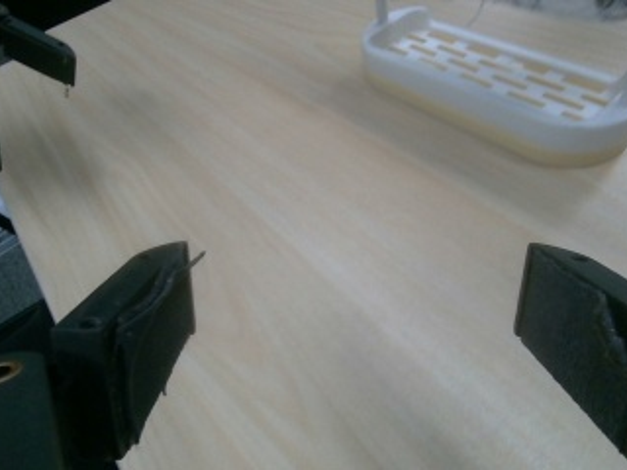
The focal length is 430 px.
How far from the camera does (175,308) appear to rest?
0.270 feet

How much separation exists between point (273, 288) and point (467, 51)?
194mm

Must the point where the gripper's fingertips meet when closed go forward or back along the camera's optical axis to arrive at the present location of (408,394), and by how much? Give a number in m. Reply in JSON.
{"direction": "forward", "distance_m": 0.044}

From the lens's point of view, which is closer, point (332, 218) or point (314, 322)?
point (314, 322)

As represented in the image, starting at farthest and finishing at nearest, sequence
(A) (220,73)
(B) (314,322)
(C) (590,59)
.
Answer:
(A) (220,73), (C) (590,59), (B) (314,322)

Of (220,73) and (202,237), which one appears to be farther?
(220,73)

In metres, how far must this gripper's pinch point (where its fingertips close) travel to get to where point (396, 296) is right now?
0.077

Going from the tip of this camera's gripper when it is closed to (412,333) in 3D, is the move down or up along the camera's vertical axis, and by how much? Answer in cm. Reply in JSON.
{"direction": "down", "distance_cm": 3.3}

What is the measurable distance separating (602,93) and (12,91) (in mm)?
449

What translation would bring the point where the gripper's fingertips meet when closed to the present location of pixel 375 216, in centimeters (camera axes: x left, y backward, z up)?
(-2.1, -9.9, 1.6)

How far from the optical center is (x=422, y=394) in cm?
15.6

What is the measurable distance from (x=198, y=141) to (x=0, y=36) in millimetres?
119

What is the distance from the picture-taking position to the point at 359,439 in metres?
0.150

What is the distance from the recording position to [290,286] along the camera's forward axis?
0.641 feet

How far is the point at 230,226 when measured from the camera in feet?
0.740

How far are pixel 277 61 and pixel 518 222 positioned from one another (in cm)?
21.8

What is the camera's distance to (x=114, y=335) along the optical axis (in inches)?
2.57

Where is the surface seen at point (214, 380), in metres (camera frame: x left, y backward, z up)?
(0.041, -0.174, -0.060)

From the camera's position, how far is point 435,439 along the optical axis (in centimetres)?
14.6

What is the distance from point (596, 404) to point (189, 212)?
0.208 metres

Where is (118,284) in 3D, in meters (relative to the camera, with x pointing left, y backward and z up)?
(0.035, -0.076, -0.009)

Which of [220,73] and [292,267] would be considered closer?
[292,267]

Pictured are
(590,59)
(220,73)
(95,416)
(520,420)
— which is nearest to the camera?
(95,416)

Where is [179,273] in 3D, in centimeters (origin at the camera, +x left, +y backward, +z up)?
(2.7, -8.5, -0.8)

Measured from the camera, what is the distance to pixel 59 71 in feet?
0.833

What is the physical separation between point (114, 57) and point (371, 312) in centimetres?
34.3

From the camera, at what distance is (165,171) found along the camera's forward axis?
26.5cm
